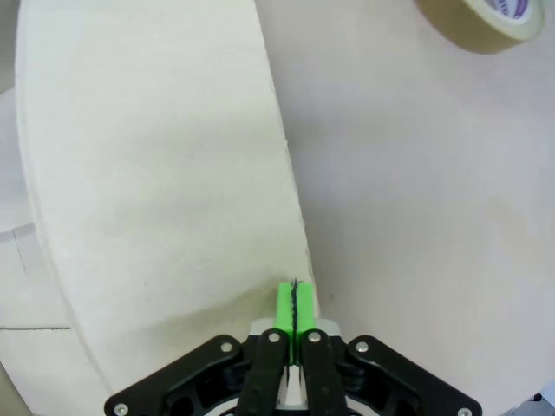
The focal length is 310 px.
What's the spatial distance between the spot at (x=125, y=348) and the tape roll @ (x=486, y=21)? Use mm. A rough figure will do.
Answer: 288 millimetres
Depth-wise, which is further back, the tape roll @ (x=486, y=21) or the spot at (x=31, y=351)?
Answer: the spot at (x=31, y=351)
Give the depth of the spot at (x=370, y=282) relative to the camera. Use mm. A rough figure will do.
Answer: 218 millimetres
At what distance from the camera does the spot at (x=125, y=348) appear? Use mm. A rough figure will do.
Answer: 124 millimetres
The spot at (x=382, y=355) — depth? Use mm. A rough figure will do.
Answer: 91 millimetres
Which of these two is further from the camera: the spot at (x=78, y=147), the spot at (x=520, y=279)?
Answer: the spot at (x=520, y=279)
